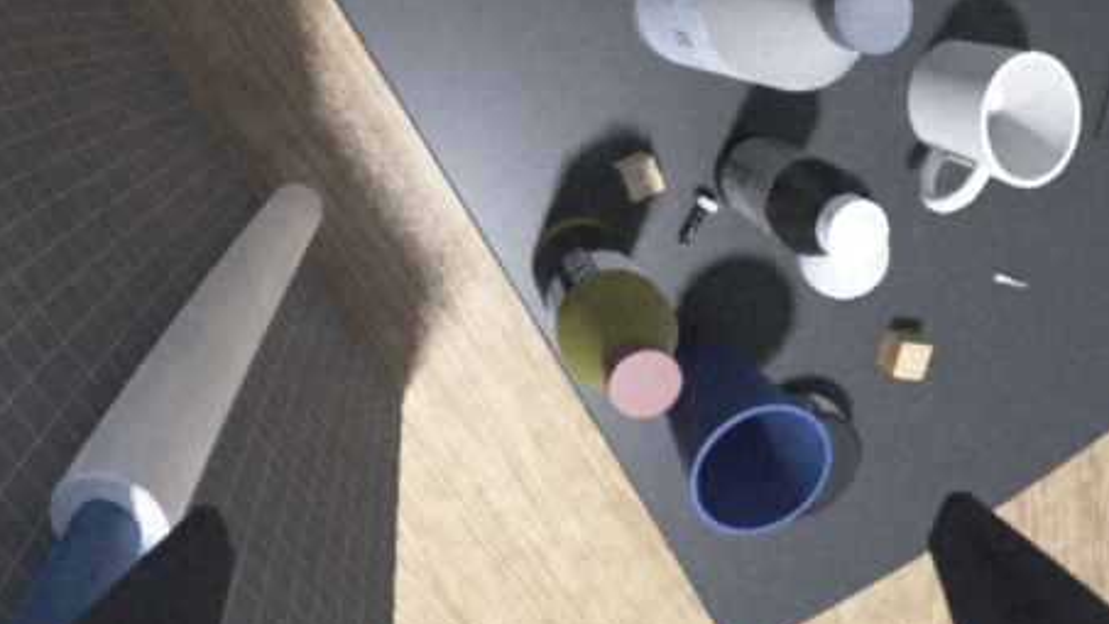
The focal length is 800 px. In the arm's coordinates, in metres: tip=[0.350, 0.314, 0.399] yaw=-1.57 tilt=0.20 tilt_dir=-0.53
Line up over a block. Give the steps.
Block: at (640, 177)
Going straight down, the gripper lands at: (473, 142)
Gap right in the image: about 0.090 m
Gap up in the image: about -0.018 m
Image right, in the arm's axes = (cos(yaw), sin(yaw)) = (cos(-1.57), sin(-1.57)) = (0.001, -1.000)
Image up, in the arm's axes = (-sin(yaw), cos(yaw)) = (1.000, 0.001)
Move = gap right * image right + gap up * image up = 0.090 * (0.001, -1.000) + (-0.018) * (1.000, 0.001) = (-0.018, -0.090) m
Target = tip + move = (0.350, 0.314) + (-0.018, -0.090) = (0.332, 0.224) m
Distance to move = sqrt((-0.018)^2 + (-0.090)^2) = 0.092 m
Already lined up (within 0.02 m)? 0.092 >= 0.02, so no
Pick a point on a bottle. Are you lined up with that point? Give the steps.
Bottle: at (608, 316)
Going straight down, the gripper lands at: (473, 142)
Gap right in the image: about 0.050 m
Gap up in the image: about -0.055 m
Image right, in the arm's axes = (cos(yaw), sin(yaw)) = (cos(-1.57), sin(-1.57)) = (0.001, -1.000)
Image up, in the arm's axes = (-sin(yaw), cos(yaw)) = (1.000, 0.001)
Move = gap right * image right + gap up * image up = 0.050 * (0.001, -1.000) + (-0.055) * (1.000, 0.001) = (-0.055, -0.050) m
Target = tip + move = (0.350, 0.314) + (-0.055, -0.050) = (0.295, 0.264) m
Distance to move = sqrt((-0.055)^2 + (-0.050)^2) = 0.074 m
Lined up (within 0.02 m)? 0.074 >= 0.02, so no
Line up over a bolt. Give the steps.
Bolt: at (696, 219)
Going straight down, the gripper lands at: (473, 142)
Gap right in the image: about 0.127 m
Gap up in the image: about -0.045 m
Image right, in the arm's axes = (cos(yaw), sin(yaw)) = (cos(-1.57), sin(-1.57)) = (0.001, -1.000)
Image up, in the arm's axes = (-sin(yaw), cos(yaw)) = (1.000, 0.001)
Move = gap right * image right + gap up * image up = 0.127 * (0.001, -1.000) + (-0.045) * (1.000, 0.001) = (-0.045, -0.127) m
Target = tip + move = (0.350, 0.314) + (-0.045, -0.127) = (0.305, 0.187) m
Distance to move = sqrt((-0.045)^2 + (-0.127)^2) = 0.135 m
Already lined up (within 0.02 m)? 0.135 >= 0.02, so no
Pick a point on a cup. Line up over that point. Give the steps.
Cup: at (755, 451)
Going straight down, the gripper lands at: (473, 142)
Gap right in the image: about 0.160 m
Gap up in the image: about -0.174 m
Image right, in the arm's axes = (cos(yaw), sin(yaw)) = (cos(-1.57), sin(-1.57)) = (0.001, -1.000)
Image up, in the arm's axes = (-sin(yaw), cos(yaw)) = (1.000, 0.001)
Move = gap right * image right + gap up * image up = 0.160 * (0.001, -1.000) + (-0.174) * (1.000, 0.001) = (-0.174, -0.160) m
Target = tip + move = (0.350, 0.314) + (-0.174, -0.160) = (0.176, 0.154) m
Distance to move = sqrt((-0.174)^2 + (-0.160)^2) = 0.236 m
Already lined up (within 0.02 m)? 0.236 >= 0.02, so no
